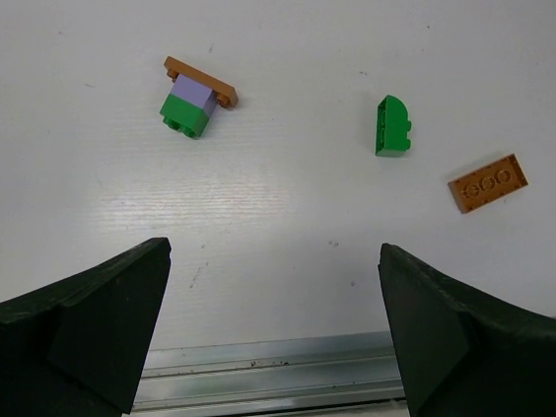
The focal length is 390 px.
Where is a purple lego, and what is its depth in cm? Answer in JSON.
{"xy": [185, 89], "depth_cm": 32.4}
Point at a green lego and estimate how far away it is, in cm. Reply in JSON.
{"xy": [393, 124], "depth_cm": 32.7}
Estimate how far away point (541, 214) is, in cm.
35.7
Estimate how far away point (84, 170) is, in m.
0.349
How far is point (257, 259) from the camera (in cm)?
35.0
